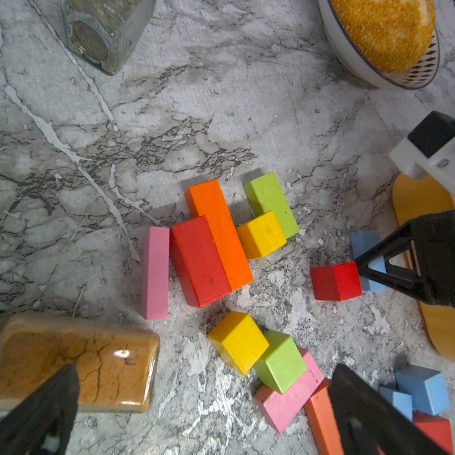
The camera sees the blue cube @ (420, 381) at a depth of 9.6 inches.
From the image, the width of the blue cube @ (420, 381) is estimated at 1.4 inches.
